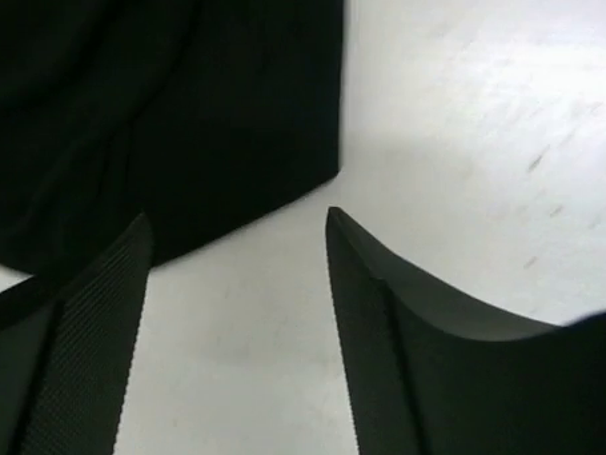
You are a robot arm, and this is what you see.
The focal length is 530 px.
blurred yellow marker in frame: no
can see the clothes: yes
